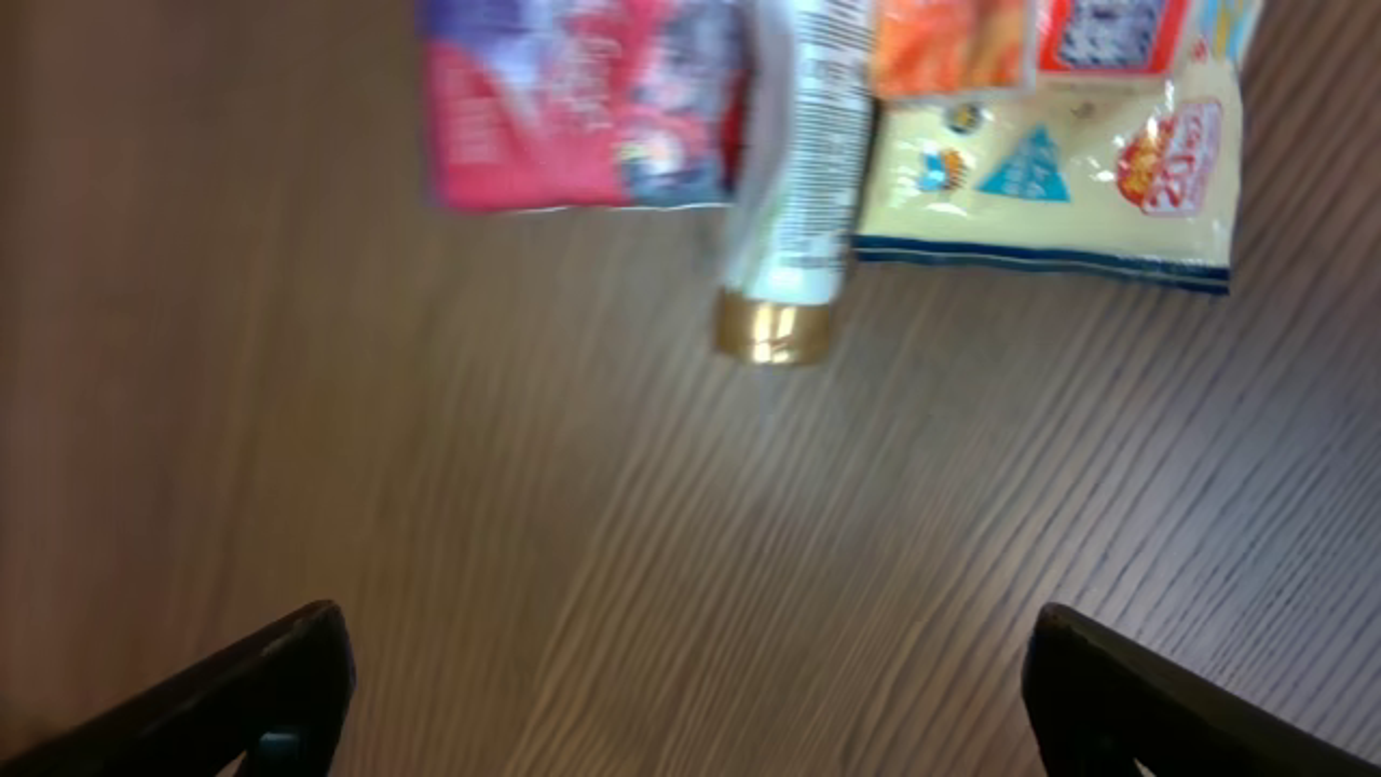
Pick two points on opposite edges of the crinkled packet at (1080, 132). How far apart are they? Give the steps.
Actual span ≈ 12.1 cm
Opposite edges: (886, 114), (1239, 147)
Apparent span = √((1239 − 886)² + (147 − 114)²) = 355 px
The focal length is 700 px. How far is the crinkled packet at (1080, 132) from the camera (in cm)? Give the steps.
Distance from the camera = focal length × actual span / apparent span = 700 × 12.1 / 355 = 23.9 cm
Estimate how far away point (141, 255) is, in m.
0.377
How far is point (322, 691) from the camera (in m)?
0.089
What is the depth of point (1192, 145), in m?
0.238
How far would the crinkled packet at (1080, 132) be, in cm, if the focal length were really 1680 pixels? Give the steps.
Distance from the camera = focal length × actual span / apparent span = 1680 × 12.1 / 355 = 57.3 cm
